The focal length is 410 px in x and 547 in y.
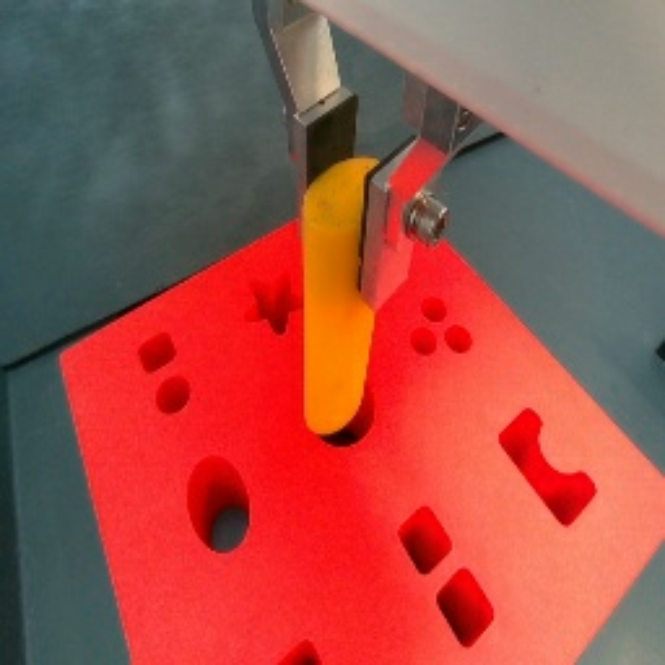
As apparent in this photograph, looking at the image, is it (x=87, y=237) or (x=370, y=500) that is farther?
(x=87, y=237)

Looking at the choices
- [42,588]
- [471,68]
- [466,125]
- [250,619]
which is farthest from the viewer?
[42,588]

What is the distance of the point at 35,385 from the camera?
0.901ft

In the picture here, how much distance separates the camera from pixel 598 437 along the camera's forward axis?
20.2cm

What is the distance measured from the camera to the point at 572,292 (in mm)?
317

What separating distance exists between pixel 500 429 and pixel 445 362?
0.038m

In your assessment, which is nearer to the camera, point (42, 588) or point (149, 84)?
point (42, 588)

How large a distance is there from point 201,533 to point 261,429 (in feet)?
0.157

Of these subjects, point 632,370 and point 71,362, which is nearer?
point 71,362

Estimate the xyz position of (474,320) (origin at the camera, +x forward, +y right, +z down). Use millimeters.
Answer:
(236, 87, -6)

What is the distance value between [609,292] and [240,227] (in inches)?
11.62

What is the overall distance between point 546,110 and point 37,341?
32.4 cm

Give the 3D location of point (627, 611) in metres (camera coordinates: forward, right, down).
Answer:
(0.211, 0.158, 0.108)

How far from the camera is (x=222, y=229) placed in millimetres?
325

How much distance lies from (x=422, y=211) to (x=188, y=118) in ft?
0.849

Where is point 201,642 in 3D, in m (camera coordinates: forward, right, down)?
(0.160, -0.049, 0.092)

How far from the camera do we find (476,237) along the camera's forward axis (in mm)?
346

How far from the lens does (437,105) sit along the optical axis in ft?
0.301

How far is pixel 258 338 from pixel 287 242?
0.202 feet

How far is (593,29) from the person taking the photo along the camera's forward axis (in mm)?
55

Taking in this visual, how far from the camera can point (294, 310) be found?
25.3cm

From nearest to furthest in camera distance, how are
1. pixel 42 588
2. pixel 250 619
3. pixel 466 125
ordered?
pixel 466 125, pixel 250 619, pixel 42 588

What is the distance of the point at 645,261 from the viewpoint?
13.14 inches
